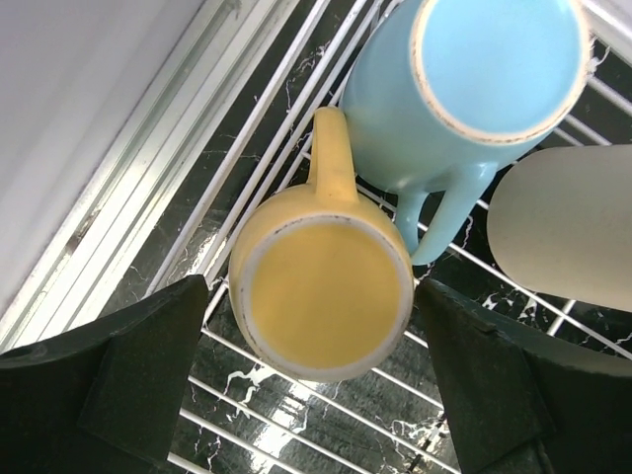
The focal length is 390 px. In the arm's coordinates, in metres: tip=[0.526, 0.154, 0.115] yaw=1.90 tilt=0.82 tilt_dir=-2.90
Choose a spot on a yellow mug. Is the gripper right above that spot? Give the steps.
Yellow mug: at (321, 274)
Spot straight below the gripper: (312, 290)
Gap right in the picture ≈ 0.000 m
Gap up in the picture ≈ 0.010 m
Picture right, in the arm's axes = (cos(yaw), sin(yaw)) = (cos(1.90), sin(1.90)) = (-0.323, 0.946)
Picture up, in the arm's axes = (-sin(yaw), cos(yaw)) = (-0.946, -0.323)
Move = gap right · picture right + gap up · picture up = 0.000 · (-0.323, 0.946) + 0.010 · (-0.946, -0.323) = (-0.009, -0.003) m
Target = tip + move = (0.526, 0.154) + (-0.009, -0.003) = (0.517, 0.151) m
Length of the move = √((-0.009)² + (-0.003)²) = 0.009 m
Lined up (within 0.02 m)? 0.009 < 0.02, so yes
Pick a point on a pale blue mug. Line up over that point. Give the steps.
Pale blue mug: at (459, 84)
Spot straight below the gripper: (312, 290)
Gap right in the picture ≈ 0.040 m
Gap up in the picture ≈ 0.069 m
Picture right, in the arm's axes = (cos(yaw), sin(yaw)) = (cos(1.90), sin(1.90)) = (-0.323, 0.946)
Picture up, in the arm's axes = (-sin(yaw), cos(yaw)) = (-0.946, -0.323)
Move = gap right · picture right + gap up · picture up = 0.040 · (-0.323, 0.946) + 0.069 · (-0.946, -0.323) = (-0.078, 0.016) m
Target = tip + move = (0.526, 0.154) + (-0.078, 0.016) = (0.448, 0.170) m
Length of the move = √((-0.078)² + 0.016²) = 0.080 m
Already lined up (within 0.02 m)? 0.080 ≥ 0.02, so no
